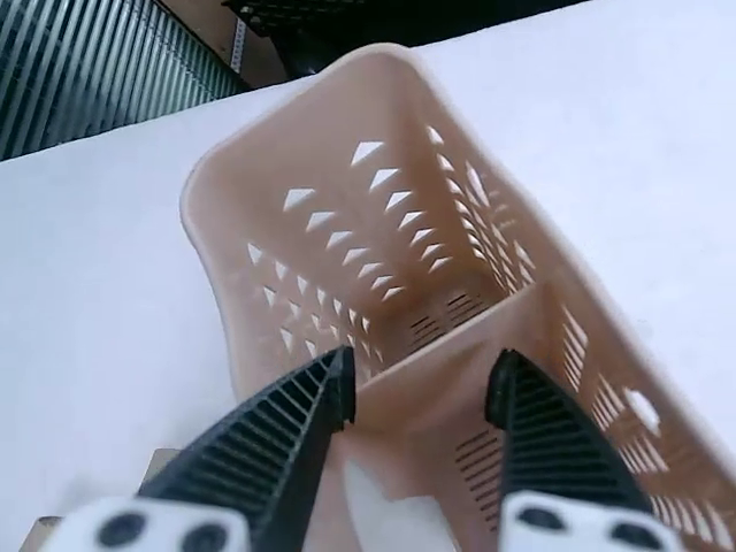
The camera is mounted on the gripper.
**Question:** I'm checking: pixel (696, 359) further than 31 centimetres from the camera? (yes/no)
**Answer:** No.

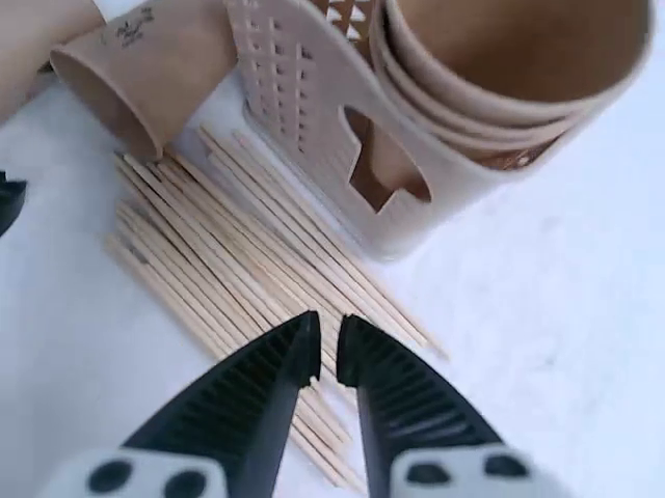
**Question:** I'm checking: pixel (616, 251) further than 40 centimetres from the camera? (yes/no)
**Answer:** No.

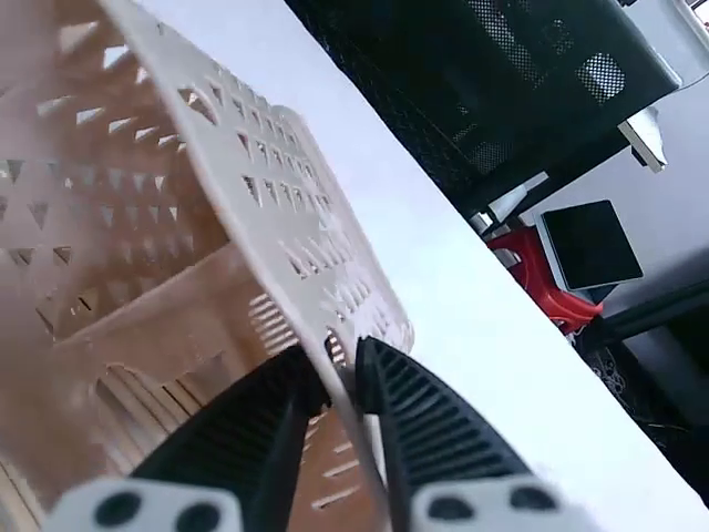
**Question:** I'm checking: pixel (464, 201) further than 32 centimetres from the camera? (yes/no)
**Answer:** Yes.

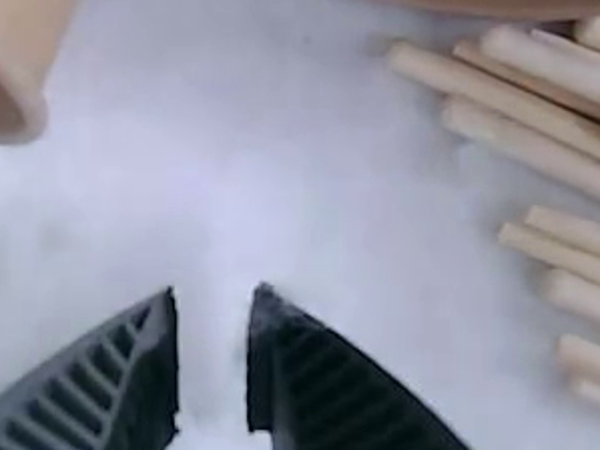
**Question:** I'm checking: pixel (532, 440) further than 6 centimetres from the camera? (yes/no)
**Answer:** Yes.

